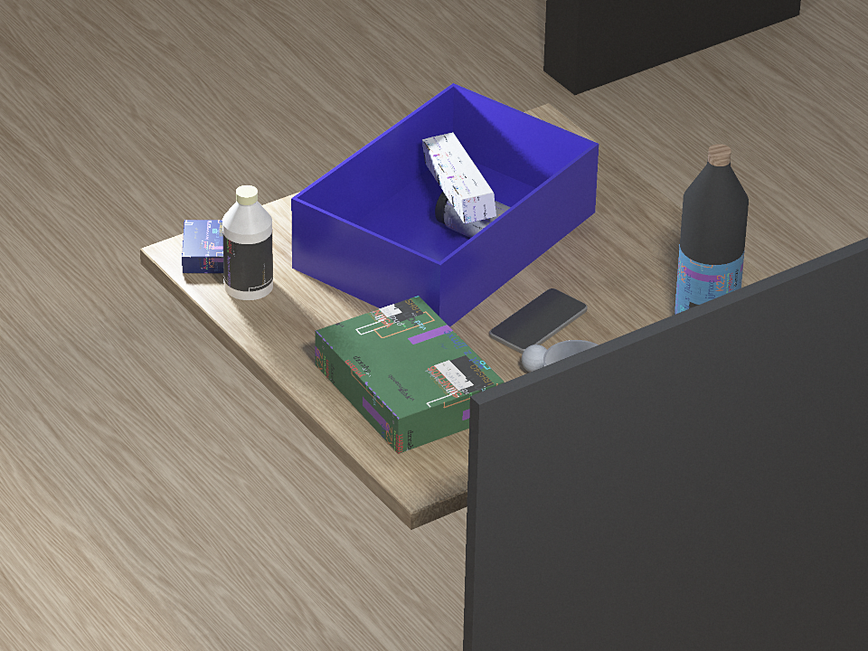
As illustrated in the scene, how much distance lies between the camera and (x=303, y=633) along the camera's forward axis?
5.224 metres

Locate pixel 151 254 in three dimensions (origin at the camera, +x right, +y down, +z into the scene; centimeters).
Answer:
(-40.2, -10.1, 479.6)

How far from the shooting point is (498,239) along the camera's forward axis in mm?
4688

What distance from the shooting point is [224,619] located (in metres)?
5.247

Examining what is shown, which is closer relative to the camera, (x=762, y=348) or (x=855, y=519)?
(x=762, y=348)

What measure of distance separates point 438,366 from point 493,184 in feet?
1.726

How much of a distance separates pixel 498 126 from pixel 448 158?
0.138 m

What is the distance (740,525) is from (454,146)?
741 millimetres

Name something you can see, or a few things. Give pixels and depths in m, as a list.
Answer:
- box [404,372]: 4.486 m

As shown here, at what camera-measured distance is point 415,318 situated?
4.583 metres

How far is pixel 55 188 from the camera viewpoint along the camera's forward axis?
20.318 feet

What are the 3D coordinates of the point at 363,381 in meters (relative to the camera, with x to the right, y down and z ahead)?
(-0.094, 0.074, 4.470)

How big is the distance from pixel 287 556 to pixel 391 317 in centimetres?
89.1

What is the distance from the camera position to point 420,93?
647.2 cm

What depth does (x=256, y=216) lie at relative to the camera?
4.648 meters

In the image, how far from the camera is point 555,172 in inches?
192.95

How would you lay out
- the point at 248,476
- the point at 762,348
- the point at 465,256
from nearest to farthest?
1. the point at 762,348
2. the point at 465,256
3. the point at 248,476
